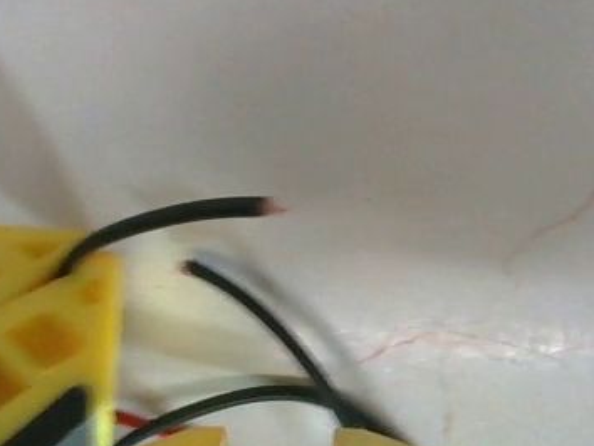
Euclidean pixel [559, 285]–pixel [247, 220] (millimetres) = 58
pixel [32, 32] depth (millimetres) = 128
pixel [291, 431] depth (from camera) (millimetres) = 144
pixel [272, 34] depth value (millimetres) = 116
sensor-to-pixel [94, 305] distance (millimetres) = 120
range to pixel [457, 309] (millimetres) = 124
